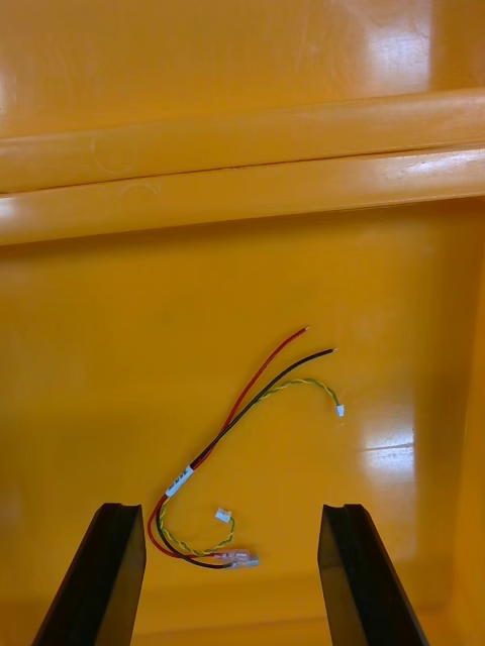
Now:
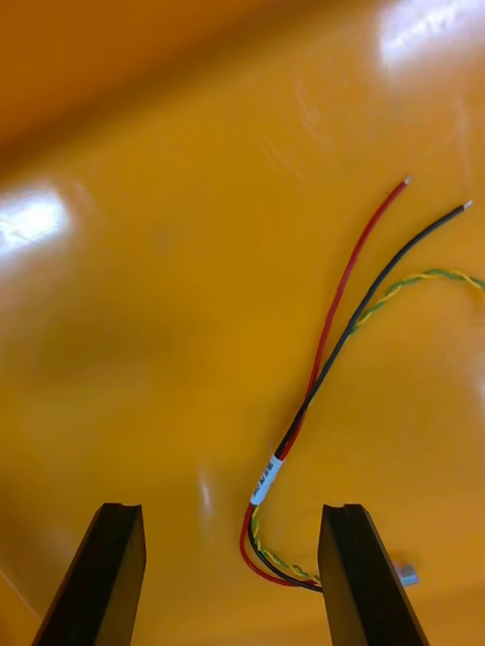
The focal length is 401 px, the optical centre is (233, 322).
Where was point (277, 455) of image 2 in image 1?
[191, 466]
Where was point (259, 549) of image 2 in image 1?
[160, 528]
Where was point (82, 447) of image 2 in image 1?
[59, 435]
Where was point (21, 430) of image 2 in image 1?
[18, 414]
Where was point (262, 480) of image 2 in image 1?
[176, 481]
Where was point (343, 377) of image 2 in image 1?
[244, 426]
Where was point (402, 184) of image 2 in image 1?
[304, 329]
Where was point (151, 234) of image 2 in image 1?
[153, 317]
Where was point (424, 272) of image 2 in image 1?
[304, 379]
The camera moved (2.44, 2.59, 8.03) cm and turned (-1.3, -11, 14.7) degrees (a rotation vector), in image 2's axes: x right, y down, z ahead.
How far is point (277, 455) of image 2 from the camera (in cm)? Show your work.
Match in image 1: (191, 466)
Lens distortion: small
Corrected for the turn = (191, 466) rotated by (1.3, 11, -14.7) degrees = (304, 453)
Disparity in x = 304 - 277 = 27 px
Pixels from centre = 304 - 233 = 71 px
Depth = (focal length * move right - pixels from centre * move ahead) / disparity = (401 * 2.44 - 71 * 8.03) / 27 = (978.44 - 570.13) / 27 = 408.31 / 27 = 15.1 cm
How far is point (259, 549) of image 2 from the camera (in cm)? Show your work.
Match in image 1: (160, 528)
Lens distortion: small
Corrected for the turn = (160, 528) rotated by (1.3, 11, -14.7) degrees = (290, 518)
Disparity in x = 290 - 259 = 31 px
Pixels from centre = 290 - 233 = 57 px
Depth = (focal length * move right - pixels from centre * move ahead) / disparity = (401 * 2.44 - 57 * 8.03) / 31 = (978.44 - 457.71) / 31 = 520.73 / 31 = 16.8 cm
